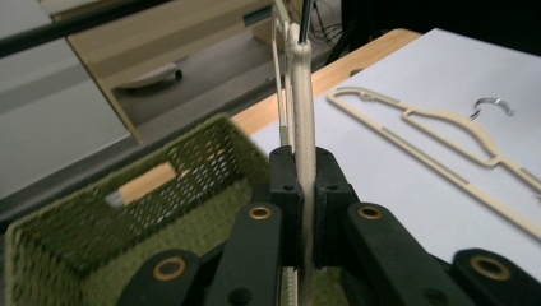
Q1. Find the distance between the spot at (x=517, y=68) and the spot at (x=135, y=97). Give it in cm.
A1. 188.5 centimeters

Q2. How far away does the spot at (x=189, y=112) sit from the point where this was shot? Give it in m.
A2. The depth is 1.619 meters.

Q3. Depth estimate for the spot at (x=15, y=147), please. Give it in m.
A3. I'd estimate 1.151 meters.

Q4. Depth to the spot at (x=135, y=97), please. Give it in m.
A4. The camera is 1.816 meters from the spot at (x=135, y=97).

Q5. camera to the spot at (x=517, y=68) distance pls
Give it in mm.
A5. Estimated at 538 millimeters.

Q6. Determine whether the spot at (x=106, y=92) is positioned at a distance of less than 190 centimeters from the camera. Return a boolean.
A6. true

